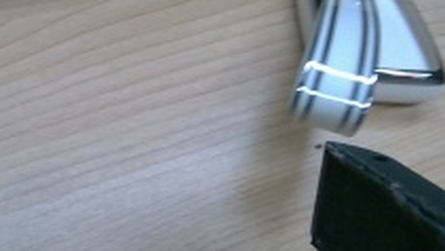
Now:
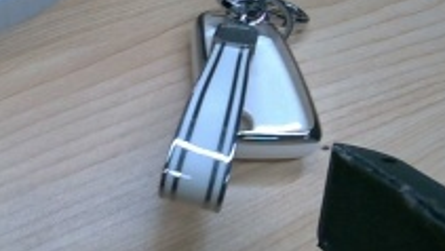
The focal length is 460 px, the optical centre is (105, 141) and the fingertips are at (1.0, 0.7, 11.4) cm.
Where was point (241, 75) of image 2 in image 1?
[370, 10]
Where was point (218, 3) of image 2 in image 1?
out of view
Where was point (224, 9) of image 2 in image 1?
out of view
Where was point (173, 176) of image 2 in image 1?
[309, 94]
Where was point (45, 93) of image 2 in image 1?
[145, 24]
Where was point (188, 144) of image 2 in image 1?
[324, 66]
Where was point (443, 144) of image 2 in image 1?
out of view
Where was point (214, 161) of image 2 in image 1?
[353, 83]
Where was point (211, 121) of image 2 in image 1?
[346, 48]
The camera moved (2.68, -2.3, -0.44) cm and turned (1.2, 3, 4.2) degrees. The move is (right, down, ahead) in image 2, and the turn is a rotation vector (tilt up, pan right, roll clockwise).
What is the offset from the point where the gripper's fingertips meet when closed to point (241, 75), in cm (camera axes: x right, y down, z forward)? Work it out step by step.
Same point in image 1: (370, 10)
Lens distortion: small
Without the rotation = (370, 10) rotated by (-1.2, -3, -4.2) degrees = (328, 6)
Parallax in x = 328 - 241 = 87 px
Pixels from centre = 328 - 105 = 223 px
Depth = (focal length * move right - pixels from centre * move ahead) / parallax = (460 * 2.68 - 223 * (-0.44)) / 87 = (1232.8 - (-98.12)) / 87 = 1330.92 / 87 = 15.3 cm
Right of the camera = (x - centre x) * depth / focal length = (241 - 105) * 15.3 / 460 = 4.5 cm
Down from the camera = (y - centre y) * depth / focal length = (75 - 141) * 15.3 / 460 = -2.2 cm
Offset = (right, down, depth) - fingertips = (4.5, -2.2, 15.3) - (1.0, 0.7, 11.4) = (3.5, -2.9, 3.9) cm
Would closing now pinch that exact spot? no
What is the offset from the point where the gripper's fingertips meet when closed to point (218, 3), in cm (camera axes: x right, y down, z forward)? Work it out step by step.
Same point in image 1: out of view, so can't triangulate
Estimated depth: about 20.3 cm
Right of the camera = (x - centre x) * depth / focal length = (218 - 105) * 20.3 / 460 = 5.0 cm
Down from the camera = (y - centre y) * depth / focal length = (3 - 141) * 20.3 / 460 = -6.1 cm
Offset = (right, down, depth) - fingertips = (5.0, -6.1, 20.3) - (1.0, 0.7, 11.4) = (4.0, -6.8, 8.9) cm
Would closing now pinch that exact spot? no
